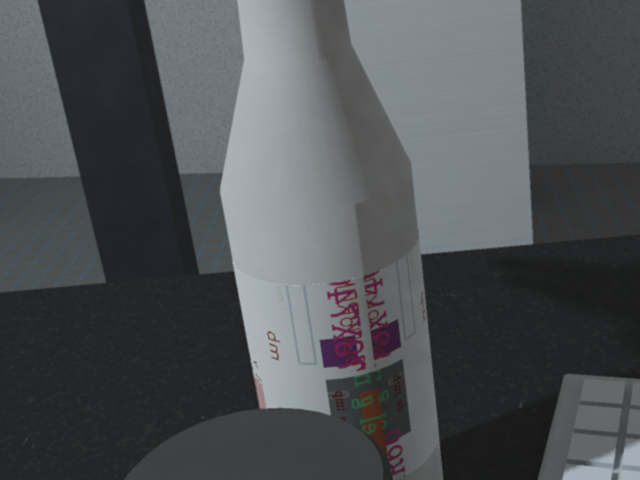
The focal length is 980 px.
> Which would the camera see as farther away: pixel (418,355) or pixel (409,89)?
Pixel (409,89) is the more distant one.
> Distance from camera to pixel (398,307): does it exceed 0.38 meters? Return a boolean.
False
> Give me the range from the camera to pixel (361,455).
Estimated at 0.235 meters.
> Of pixel (129,150) and pixel (439,408), which has the smaller depth?
Should be pixel (439,408).
> Work out how far pixel (129,150) is from pixel (539,310).
Around 1.115 meters.
> What is the Euclidean distance between pixel (409,89) and pixel (439,408)?
roughly 1.099 meters
> Range to pixel (539,310)?
Estimated at 0.490 meters.
